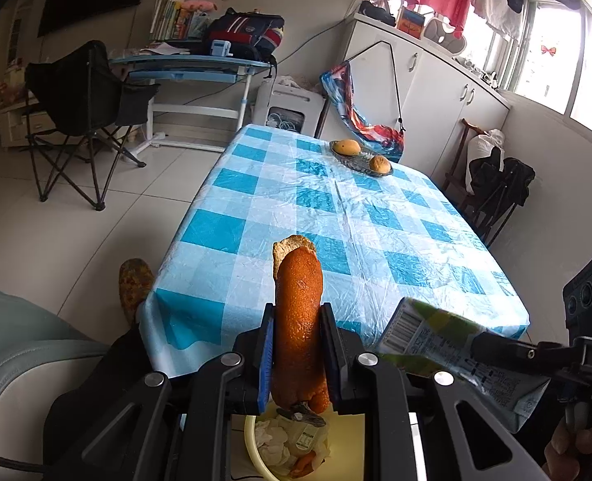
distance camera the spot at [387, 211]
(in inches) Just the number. 14.8
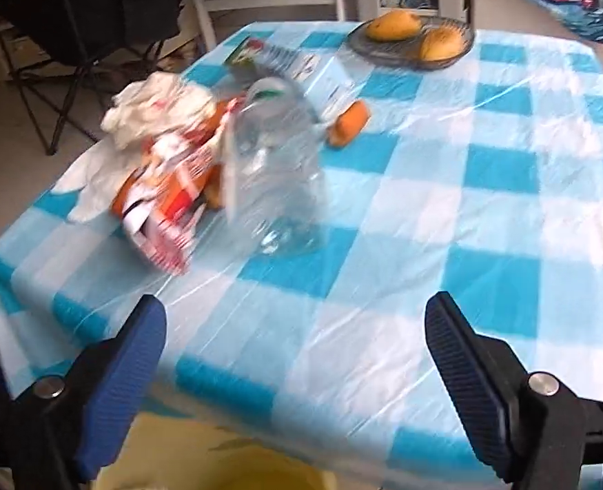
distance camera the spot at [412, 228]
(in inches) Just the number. 9.6
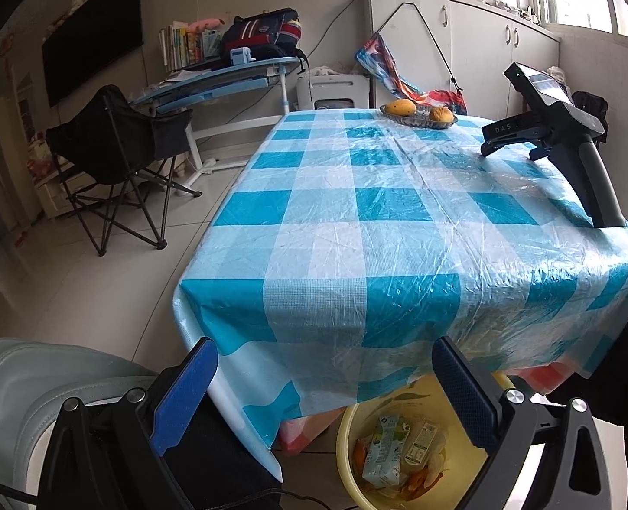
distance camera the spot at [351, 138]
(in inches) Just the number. 13.7
